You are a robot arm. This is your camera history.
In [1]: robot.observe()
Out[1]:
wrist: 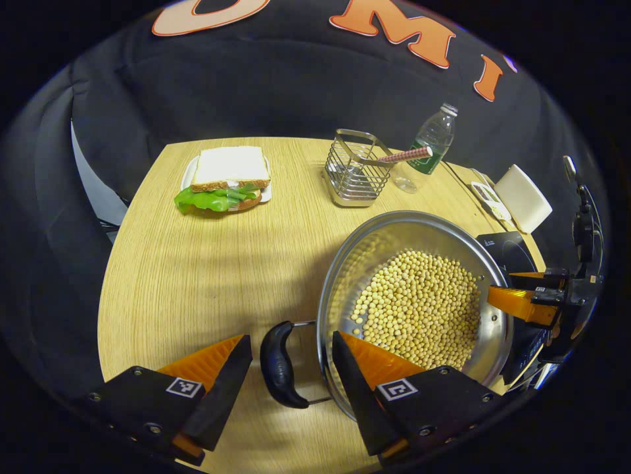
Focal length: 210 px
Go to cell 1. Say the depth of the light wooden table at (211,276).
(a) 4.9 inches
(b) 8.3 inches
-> b
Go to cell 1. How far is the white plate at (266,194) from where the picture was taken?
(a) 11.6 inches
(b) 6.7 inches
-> a
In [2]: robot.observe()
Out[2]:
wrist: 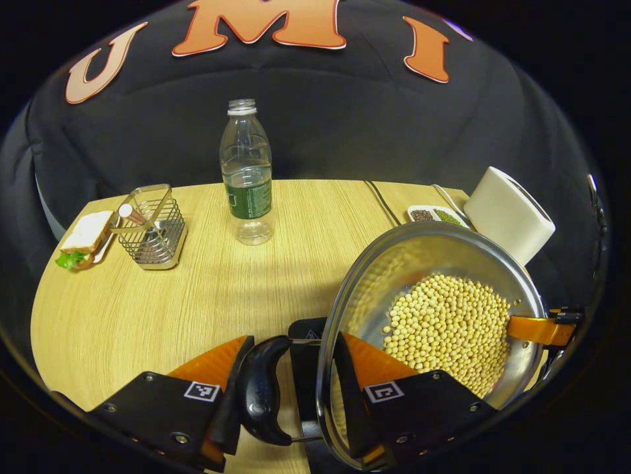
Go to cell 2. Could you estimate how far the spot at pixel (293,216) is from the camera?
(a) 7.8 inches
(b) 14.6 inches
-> b
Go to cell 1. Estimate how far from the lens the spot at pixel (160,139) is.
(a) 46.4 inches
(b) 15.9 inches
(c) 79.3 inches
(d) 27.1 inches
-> b
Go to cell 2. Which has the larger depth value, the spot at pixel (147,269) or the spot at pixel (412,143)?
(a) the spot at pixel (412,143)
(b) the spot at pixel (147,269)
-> a
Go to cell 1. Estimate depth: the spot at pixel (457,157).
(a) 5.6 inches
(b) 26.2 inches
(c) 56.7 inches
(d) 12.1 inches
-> b
